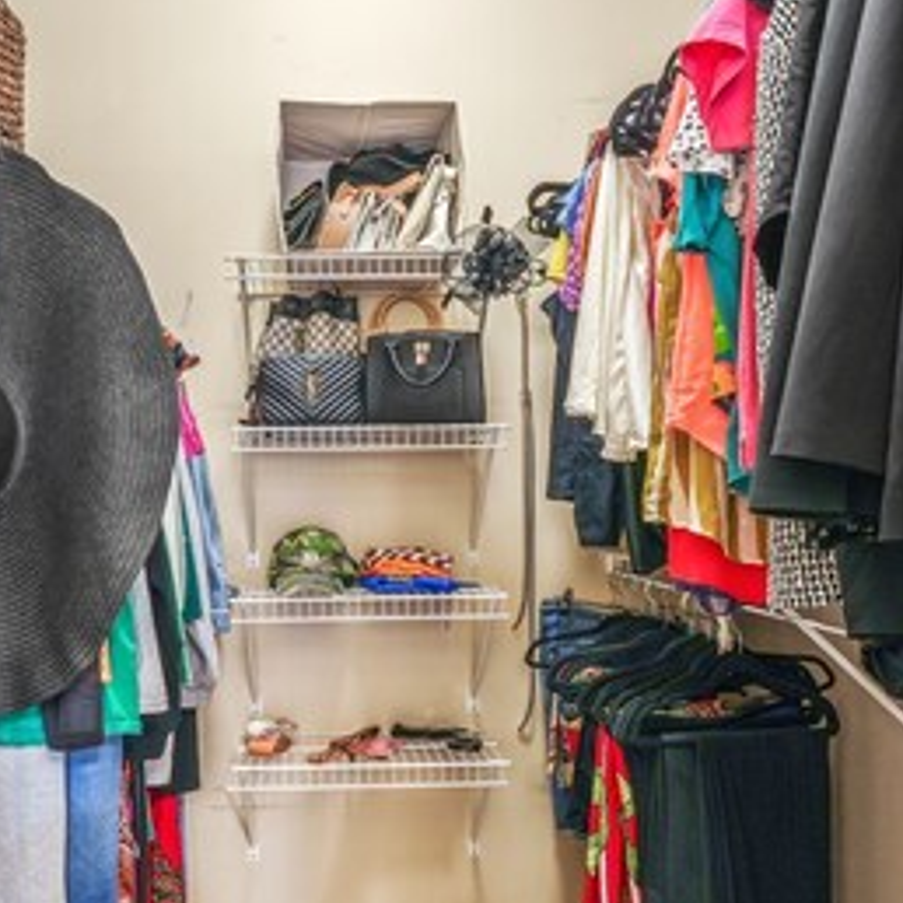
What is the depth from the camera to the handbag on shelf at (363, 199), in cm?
222.7
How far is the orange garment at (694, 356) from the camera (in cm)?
138.4
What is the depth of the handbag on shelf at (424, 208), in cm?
220.9
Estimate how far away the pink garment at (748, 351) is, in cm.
122.7
